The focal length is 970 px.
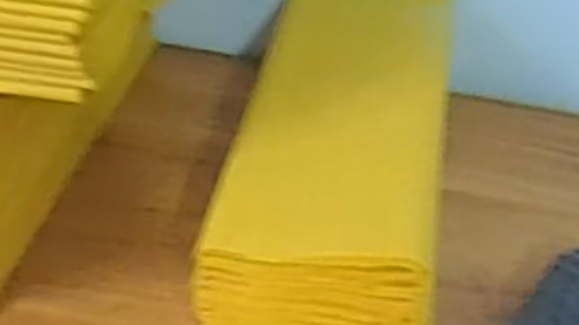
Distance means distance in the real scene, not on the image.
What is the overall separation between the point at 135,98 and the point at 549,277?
1.136ft

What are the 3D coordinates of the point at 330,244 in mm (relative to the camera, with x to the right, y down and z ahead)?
(22, 43, 509)

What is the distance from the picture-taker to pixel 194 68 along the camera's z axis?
80.4 centimetres

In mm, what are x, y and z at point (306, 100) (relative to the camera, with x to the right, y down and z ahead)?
(10, -38, 596)

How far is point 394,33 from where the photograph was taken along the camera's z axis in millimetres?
655

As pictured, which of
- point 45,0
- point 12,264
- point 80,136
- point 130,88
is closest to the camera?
point 45,0

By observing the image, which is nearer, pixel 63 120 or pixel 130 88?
pixel 63 120

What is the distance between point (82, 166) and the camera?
66.3 cm

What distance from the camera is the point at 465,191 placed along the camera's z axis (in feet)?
2.16

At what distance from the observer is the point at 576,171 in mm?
684

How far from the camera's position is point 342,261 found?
0.50m

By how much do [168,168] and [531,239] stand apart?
249 millimetres

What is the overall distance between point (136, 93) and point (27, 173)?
186 mm

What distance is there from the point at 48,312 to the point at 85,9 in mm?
180

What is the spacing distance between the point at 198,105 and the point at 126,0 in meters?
0.18

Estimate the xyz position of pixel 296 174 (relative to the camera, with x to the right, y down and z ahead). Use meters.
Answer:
(0.004, 0.007, 0.546)

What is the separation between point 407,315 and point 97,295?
186mm

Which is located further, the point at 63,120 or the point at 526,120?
the point at 526,120

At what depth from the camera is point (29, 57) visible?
1.648 feet

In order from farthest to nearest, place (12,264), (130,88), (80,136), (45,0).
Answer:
(130,88)
(80,136)
(12,264)
(45,0)

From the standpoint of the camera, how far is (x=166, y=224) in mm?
615

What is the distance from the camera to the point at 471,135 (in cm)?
70.8

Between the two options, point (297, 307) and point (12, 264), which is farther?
point (12, 264)
